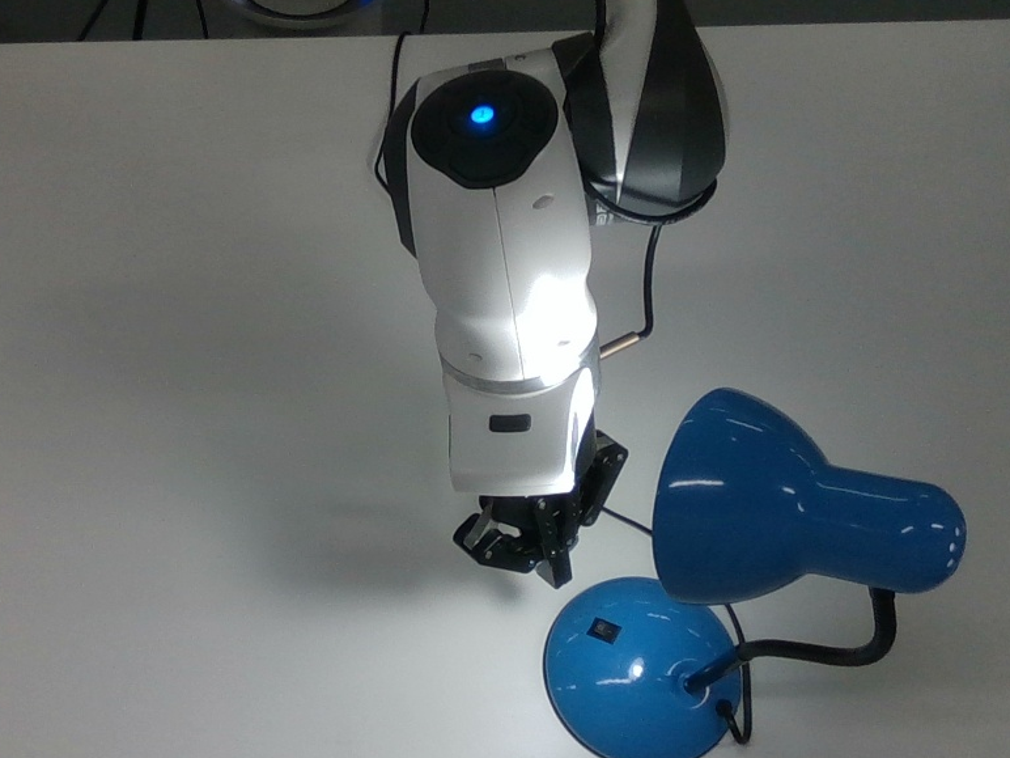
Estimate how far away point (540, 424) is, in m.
0.60
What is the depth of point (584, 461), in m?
0.68
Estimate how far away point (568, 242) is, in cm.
55.7
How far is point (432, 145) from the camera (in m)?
0.53
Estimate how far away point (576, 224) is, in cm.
56.0
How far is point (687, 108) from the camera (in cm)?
59.3
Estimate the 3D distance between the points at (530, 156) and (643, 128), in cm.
10.4
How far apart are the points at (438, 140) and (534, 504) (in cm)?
25.1
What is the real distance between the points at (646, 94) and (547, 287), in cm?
12.0
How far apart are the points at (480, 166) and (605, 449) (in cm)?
27.0
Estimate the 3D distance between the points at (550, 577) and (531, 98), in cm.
35.1
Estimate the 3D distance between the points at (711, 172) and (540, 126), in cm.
14.2
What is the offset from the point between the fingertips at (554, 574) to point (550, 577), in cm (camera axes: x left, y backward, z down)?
0.5, 1.4, 0.1
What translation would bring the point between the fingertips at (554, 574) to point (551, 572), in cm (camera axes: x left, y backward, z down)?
0.4, 1.8, -0.3
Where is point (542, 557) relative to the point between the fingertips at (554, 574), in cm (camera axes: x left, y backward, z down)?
1.3, 4.1, -1.5
